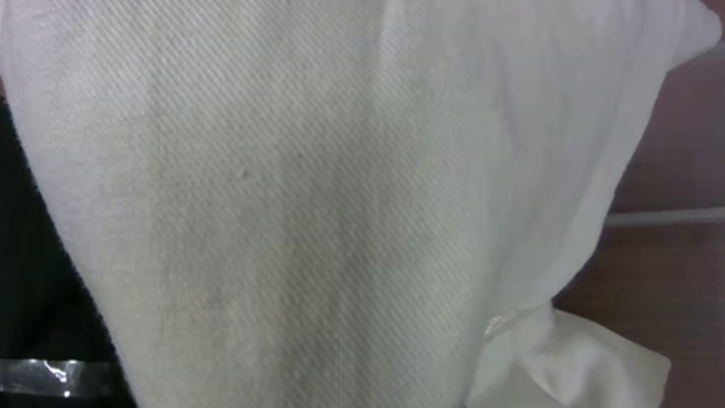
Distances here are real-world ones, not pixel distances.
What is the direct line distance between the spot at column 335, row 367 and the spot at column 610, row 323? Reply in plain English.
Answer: The estimated distance from the spot at column 610, row 323 to the spot at column 335, row 367 is 0.156 metres.
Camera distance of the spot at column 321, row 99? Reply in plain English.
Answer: Seen from the camera, the spot at column 321, row 99 lies at a depth of 0.065 metres.
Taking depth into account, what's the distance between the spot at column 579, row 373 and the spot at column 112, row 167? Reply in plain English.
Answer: The distance from the spot at column 579, row 373 to the spot at column 112, row 167 is 0.173 metres.
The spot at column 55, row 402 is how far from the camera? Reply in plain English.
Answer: The distance between the lens and the spot at column 55, row 402 is 0.161 metres.
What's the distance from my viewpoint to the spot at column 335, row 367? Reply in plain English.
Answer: As far as I can tell, the spot at column 335, row 367 is 0.063 metres from the camera.
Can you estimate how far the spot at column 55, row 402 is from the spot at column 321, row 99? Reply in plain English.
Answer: Between the spot at column 321, row 99 and the spot at column 55, row 402, the distance is 0.166 metres.
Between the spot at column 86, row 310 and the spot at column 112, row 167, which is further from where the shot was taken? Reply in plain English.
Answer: Of the pair the spot at column 112, row 167 and the spot at column 86, row 310, the one farther out is the spot at column 86, row 310.
